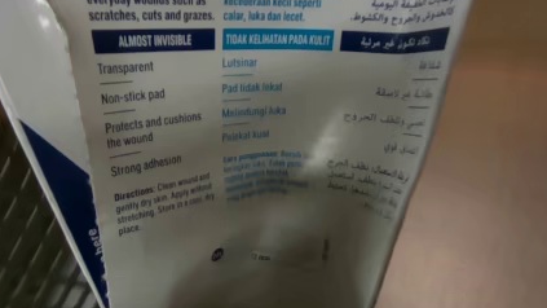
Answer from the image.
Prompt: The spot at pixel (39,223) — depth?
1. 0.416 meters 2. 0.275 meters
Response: 1

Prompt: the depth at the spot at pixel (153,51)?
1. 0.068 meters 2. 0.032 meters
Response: 1

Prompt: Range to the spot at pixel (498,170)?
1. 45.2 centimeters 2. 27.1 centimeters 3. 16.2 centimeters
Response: 2

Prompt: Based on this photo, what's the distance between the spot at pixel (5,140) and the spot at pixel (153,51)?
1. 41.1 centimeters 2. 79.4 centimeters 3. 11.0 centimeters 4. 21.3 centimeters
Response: 1

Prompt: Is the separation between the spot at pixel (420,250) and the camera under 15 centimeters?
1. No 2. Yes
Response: 1

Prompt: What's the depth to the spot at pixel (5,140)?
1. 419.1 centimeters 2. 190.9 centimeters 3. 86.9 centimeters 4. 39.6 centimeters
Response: 4

